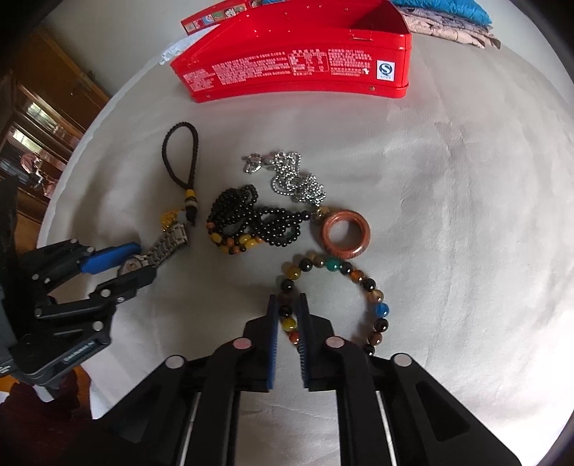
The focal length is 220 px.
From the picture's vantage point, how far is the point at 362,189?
0.134 metres

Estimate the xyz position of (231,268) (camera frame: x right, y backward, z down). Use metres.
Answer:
(-0.036, -0.140, 0.016)

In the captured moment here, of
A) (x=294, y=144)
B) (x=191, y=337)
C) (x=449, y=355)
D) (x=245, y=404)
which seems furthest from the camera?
(x=294, y=144)

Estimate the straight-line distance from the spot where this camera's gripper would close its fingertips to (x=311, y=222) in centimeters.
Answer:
5.2

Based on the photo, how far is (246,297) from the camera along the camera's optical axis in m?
0.132

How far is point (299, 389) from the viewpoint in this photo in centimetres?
10.7

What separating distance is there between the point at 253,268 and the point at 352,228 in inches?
2.57

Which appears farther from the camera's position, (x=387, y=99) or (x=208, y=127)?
(x=208, y=127)

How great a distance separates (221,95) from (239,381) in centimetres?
26.6

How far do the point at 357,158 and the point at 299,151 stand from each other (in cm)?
4.3

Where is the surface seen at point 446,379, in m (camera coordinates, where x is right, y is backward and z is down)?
(0.095, -0.086, 0.080)

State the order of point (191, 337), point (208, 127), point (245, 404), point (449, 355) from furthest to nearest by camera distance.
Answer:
point (208, 127) > point (191, 337) > point (245, 404) > point (449, 355)

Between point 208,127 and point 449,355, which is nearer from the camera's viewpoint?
point 449,355

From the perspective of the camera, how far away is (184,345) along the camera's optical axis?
132 mm

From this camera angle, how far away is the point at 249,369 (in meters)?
0.067

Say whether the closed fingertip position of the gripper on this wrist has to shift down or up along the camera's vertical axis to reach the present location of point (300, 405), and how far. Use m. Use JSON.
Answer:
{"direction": "down", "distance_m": 0.058}

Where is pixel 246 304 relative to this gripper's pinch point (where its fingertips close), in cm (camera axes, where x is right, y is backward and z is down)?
(-2.6, -0.1, 0.0)

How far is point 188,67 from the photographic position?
16.3cm

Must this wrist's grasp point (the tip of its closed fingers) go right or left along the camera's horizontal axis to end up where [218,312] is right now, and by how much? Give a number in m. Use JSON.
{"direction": "left", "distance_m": 0.046}

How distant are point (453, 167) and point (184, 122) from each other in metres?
0.277

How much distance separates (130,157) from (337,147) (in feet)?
0.882

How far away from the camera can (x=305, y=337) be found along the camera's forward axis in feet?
0.270

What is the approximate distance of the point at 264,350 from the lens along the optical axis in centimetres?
7.5

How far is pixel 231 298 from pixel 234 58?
0.700 feet

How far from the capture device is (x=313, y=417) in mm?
100

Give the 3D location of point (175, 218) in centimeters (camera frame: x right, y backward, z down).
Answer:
(-9.1, -16.2, -2.1)

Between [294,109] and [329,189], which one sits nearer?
[329,189]
